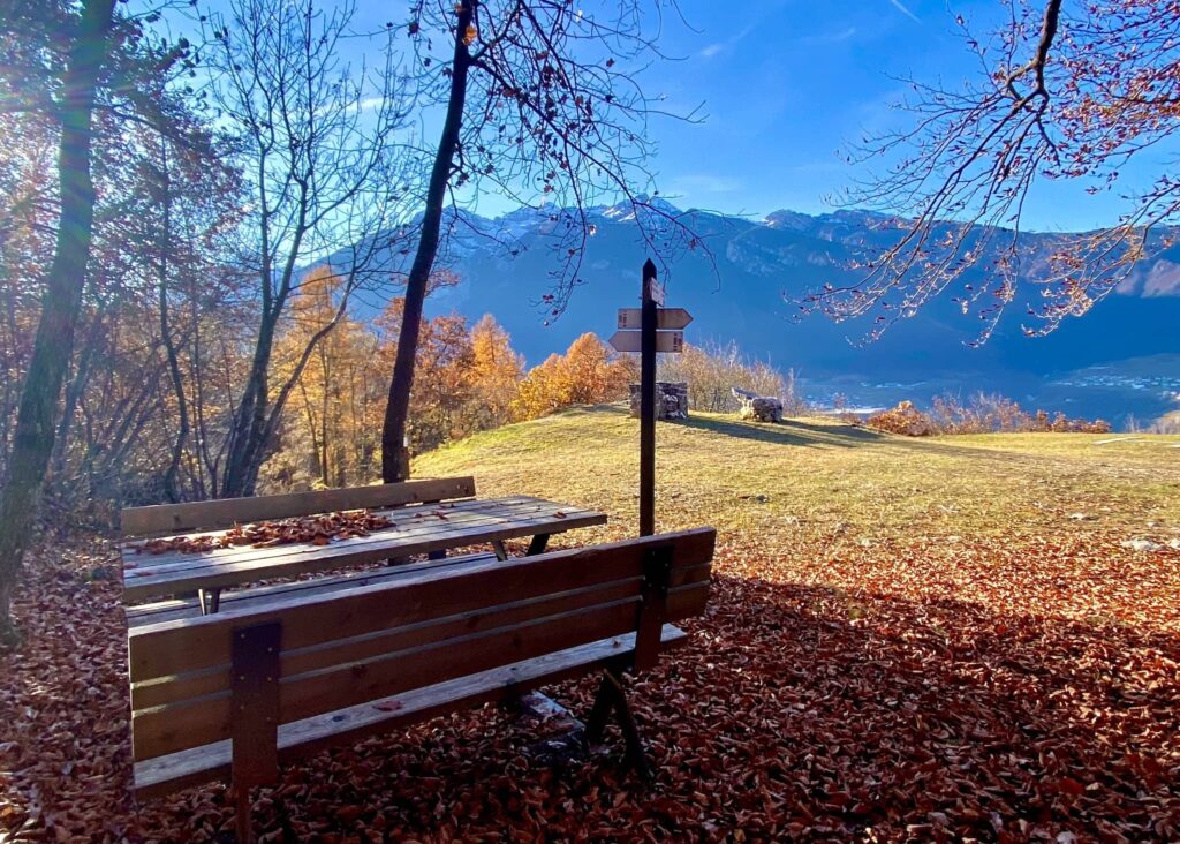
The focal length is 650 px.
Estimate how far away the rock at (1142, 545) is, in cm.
614.3
